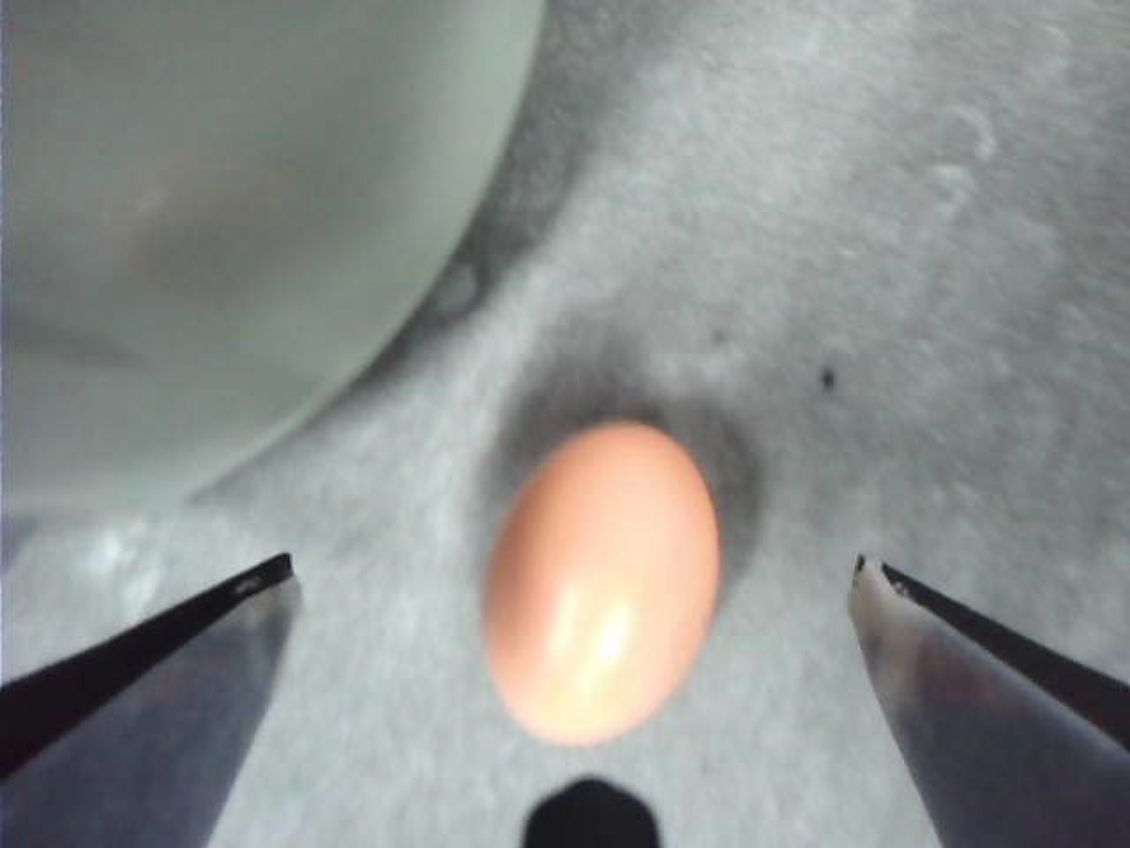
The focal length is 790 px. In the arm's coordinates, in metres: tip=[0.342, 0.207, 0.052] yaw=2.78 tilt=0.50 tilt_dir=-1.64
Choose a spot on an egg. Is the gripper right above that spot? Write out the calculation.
Egg: pixel (602, 573)
Where the gripper would land: (584, 571)
Error right in the picture ≈ 0.003 m
Error up in the picture ≈ 0.000 m
Picture right, in the arm's axes = (cos(yaw), sin(yaw)) = (cos(2.78), sin(2.78)) = (-0.935, 0.354)
Picture up, in the arm's axes = (-sin(yaw), cos(yaw)) = (-0.354, -0.935)
Move = error right × picture right + error up × picture up = 0.003 × (-0.935, 0.354) + 0.000 × (-0.354, -0.935) = (-0.003, 0.001) m
New position = tip + move = (0.342, 0.207) + (-0.003, 0.001) = (0.339, 0.208) m
Length of the move = √((-0.003)² + 0.001²) = 0.003 m
Lined up (within 0.02 m)? 0.003 < 0.02, so yes
